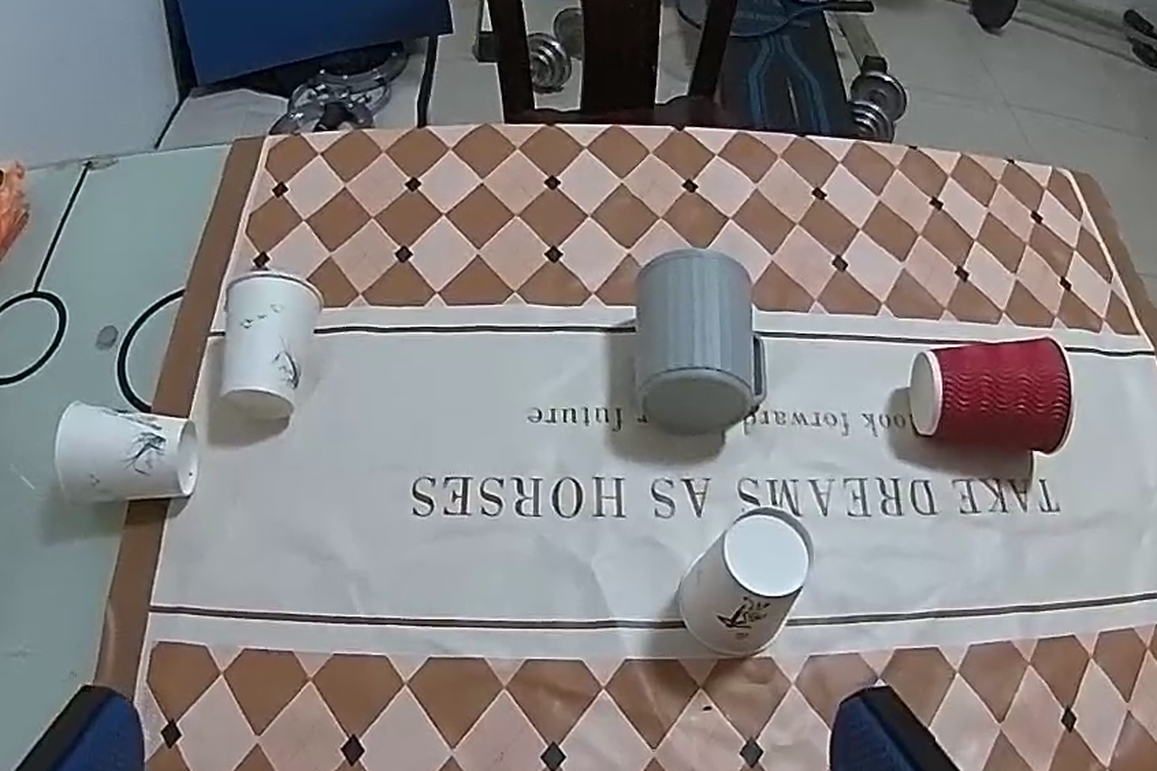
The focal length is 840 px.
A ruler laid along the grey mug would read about 11 centimeters.
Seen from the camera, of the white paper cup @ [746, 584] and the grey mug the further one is the grey mug.
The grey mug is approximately 8 centimeters in width.
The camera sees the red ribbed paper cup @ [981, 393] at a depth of 47 centimeters.
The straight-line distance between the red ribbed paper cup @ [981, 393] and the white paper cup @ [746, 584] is 22 centimeters.
